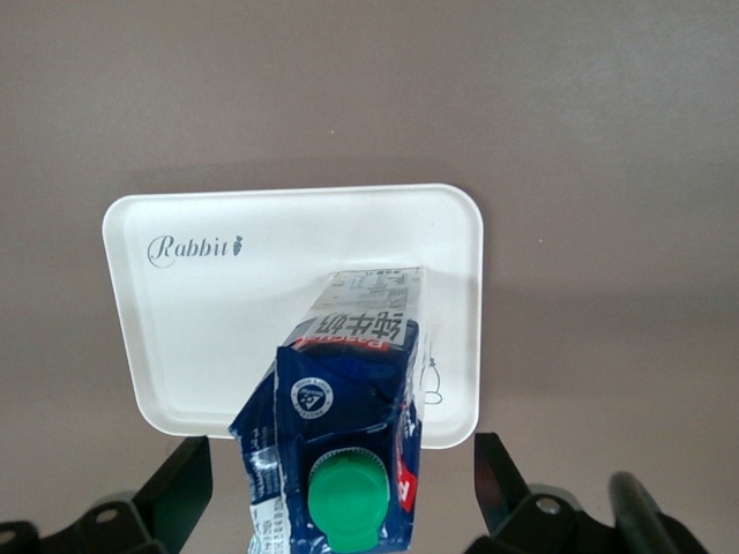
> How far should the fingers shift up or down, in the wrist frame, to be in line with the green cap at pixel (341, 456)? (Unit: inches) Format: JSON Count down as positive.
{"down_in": 0.2}
